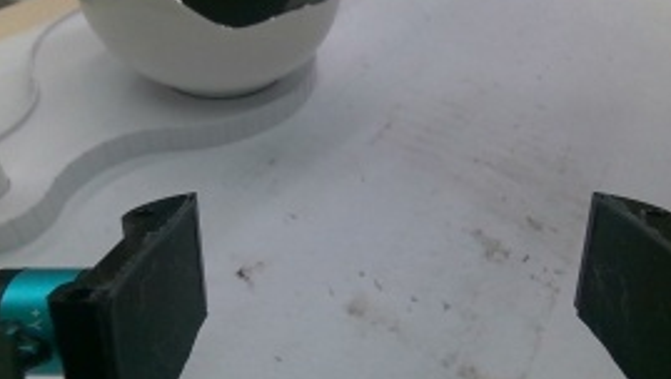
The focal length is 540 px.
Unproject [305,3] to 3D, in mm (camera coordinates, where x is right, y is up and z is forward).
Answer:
(-14, 90, 268)

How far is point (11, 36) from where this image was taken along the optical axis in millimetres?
354

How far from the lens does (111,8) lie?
0.250m

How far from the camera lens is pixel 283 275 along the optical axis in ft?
0.767

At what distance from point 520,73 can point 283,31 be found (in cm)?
19.3

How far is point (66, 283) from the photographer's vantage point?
0.251 feet

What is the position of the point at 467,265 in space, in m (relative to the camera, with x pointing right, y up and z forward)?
(0.061, -0.035, 0.247)

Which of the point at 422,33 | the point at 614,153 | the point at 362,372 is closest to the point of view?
the point at 362,372

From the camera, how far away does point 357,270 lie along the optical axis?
9.42 inches

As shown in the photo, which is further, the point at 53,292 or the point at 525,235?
the point at 525,235

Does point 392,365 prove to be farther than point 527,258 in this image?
No

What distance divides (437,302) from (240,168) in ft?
0.404

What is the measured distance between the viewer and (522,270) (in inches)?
9.72

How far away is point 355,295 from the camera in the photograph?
22.9 cm

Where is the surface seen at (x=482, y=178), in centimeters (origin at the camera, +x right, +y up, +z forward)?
(8.0, 0.6, 29.4)

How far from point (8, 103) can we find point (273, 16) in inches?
6.05

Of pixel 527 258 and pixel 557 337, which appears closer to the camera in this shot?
pixel 557 337

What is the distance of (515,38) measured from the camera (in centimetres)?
42.0

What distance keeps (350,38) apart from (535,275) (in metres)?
0.226

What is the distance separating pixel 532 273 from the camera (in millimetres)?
247

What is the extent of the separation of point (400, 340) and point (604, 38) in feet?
1.117

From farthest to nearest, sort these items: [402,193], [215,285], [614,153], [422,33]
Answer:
[422,33] > [614,153] > [402,193] > [215,285]

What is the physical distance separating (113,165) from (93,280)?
0.716ft
